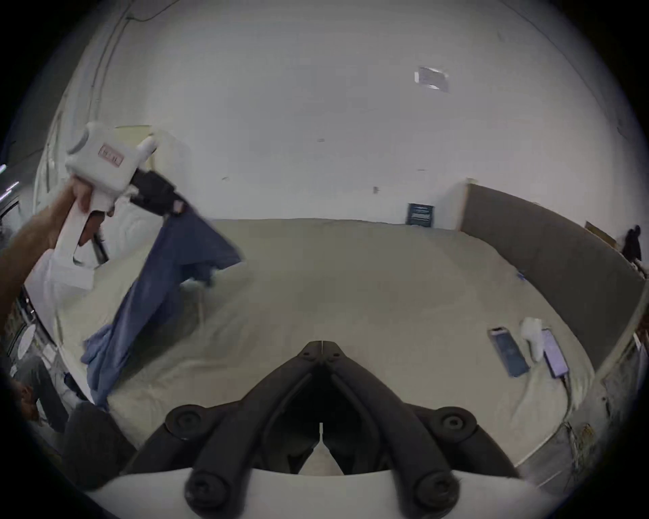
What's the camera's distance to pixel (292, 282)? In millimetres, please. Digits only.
512
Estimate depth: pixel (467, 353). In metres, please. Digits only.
0.295
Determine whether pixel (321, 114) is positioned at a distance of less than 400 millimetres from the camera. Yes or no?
no
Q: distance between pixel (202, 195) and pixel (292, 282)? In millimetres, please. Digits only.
1152
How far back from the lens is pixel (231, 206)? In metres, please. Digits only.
1.182
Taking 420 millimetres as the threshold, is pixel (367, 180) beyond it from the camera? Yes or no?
yes
